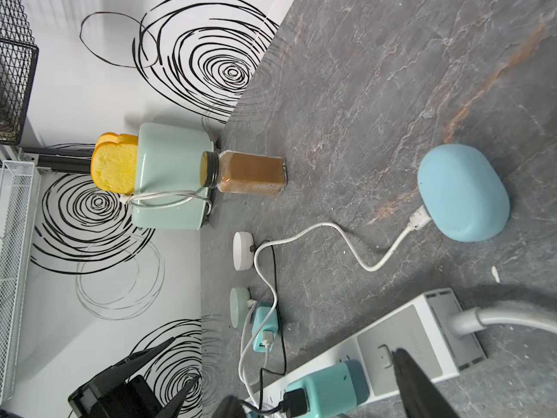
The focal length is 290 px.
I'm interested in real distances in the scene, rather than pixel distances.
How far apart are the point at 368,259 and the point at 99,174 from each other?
27.19 inches

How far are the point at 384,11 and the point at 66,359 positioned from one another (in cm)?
93.5

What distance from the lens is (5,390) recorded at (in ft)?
2.384

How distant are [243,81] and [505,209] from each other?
0.595m

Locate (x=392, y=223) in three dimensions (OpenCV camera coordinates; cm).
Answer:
(10.1, 1.2, 24.4)

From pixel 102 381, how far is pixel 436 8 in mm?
485

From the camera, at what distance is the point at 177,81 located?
2.151 ft

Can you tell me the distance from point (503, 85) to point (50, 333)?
3.197ft

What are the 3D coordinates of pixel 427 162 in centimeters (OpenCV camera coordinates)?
(10.4, -3.0, 18.8)

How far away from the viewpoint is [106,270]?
2.869 feet

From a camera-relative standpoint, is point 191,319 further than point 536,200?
Yes

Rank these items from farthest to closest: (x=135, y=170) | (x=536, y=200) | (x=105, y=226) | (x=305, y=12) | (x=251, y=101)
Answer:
(x=105, y=226) → (x=135, y=170) → (x=251, y=101) → (x=305, y=12) → (x=536, y=200)

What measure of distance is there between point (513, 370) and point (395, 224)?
0.397 ft

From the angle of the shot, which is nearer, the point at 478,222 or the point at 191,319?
the point at 478,222

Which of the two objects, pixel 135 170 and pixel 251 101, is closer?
pixel 251 101

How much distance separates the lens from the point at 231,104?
0.705 metres

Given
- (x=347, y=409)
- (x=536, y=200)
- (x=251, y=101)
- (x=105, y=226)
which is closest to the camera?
(x=536, y=200)

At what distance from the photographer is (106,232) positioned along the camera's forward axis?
89.0 cm

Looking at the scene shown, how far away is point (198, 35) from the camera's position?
1.863 ft

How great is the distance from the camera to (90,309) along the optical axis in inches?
32.96

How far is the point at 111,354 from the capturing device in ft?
2.724

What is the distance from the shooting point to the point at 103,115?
751 mm

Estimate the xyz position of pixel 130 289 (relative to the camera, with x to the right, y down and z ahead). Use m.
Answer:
(-0.382, 0.198, 0.882)
